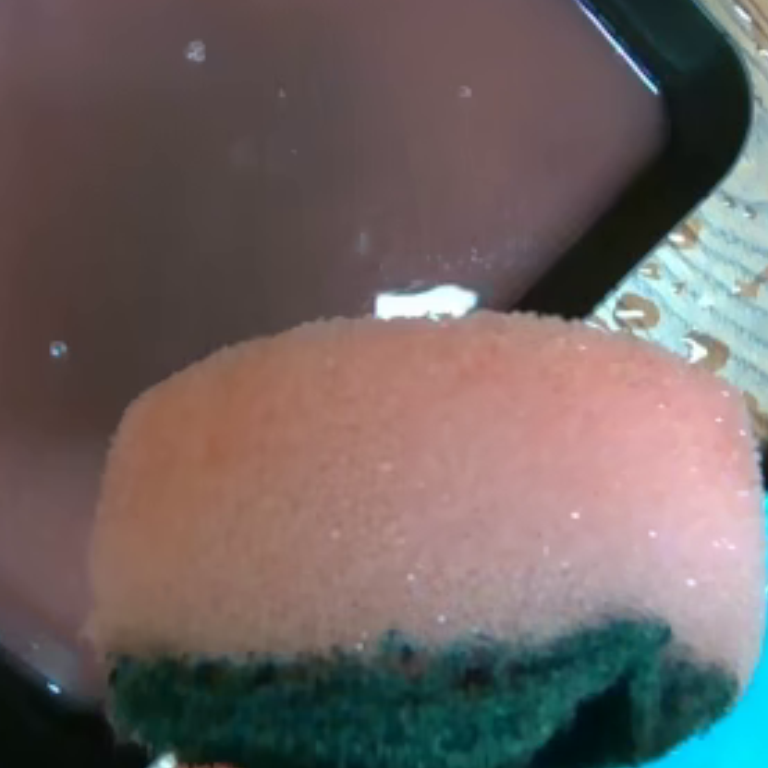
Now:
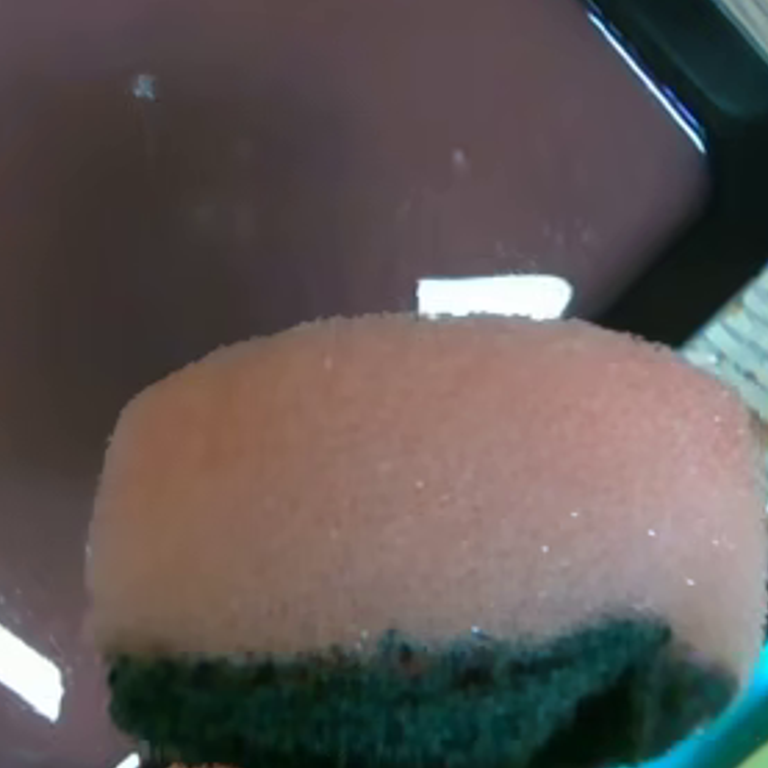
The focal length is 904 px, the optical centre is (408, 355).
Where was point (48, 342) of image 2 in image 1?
[104, 267]
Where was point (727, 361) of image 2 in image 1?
[685, 290]
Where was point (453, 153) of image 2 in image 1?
[451, 107]
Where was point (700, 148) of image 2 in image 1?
[657, 96]
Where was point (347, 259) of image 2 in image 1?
[362, 197]
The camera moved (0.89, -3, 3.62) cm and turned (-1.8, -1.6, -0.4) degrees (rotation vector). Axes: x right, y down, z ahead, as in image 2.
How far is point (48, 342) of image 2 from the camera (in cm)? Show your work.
Same point in image 1: (104, 267)
Lens distortion: small
Corrected for the turn = (104, 267) rotated by (1.8, 1.6, 0.4) degrees = (132, 237)
Parallax in y = 237 - 342 = -105 px
Pixels from centre = 237 - 355 = -118 px
Depth = (focal length * move down - pixels from centre * move ahead) / parallax = (904 * (-3) - (-118) * 3.62) / (-105) = (-2712 - (-427.16)) / (-105) = -2284.84 / (-105) = 21.8 cm
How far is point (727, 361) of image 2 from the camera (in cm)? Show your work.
Same point in image 1: (685, 290)
Lens distortion: small
Corrected for the turn = (685, 290) rotated by (1.8, 1.6, 0.4) degrees = (714, 263)
Parallax in y = 263 - 361 = -98 px
Pixels from centre = 263 - 355 = -92 px
Depth = (focal length * move down - pixels from centre * move ahead) / parallax = (904 * (-3) - (-92) * 3.62) / (-98) = (-2712 - (-333.04)) / (-98) = -2378.96 / (-98) = 24.3 cm
